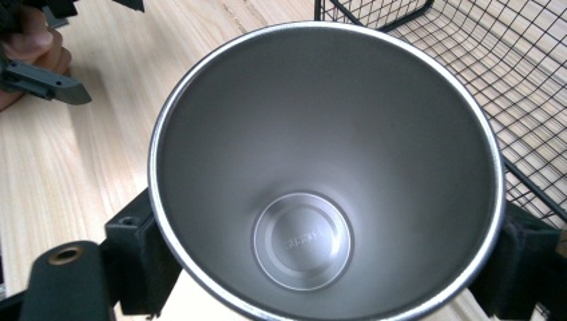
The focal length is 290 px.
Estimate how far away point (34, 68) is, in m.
0.188
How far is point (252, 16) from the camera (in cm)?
32.4
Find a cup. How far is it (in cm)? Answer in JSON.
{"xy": [320, 166], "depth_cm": 12.5}
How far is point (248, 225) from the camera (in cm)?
11.9
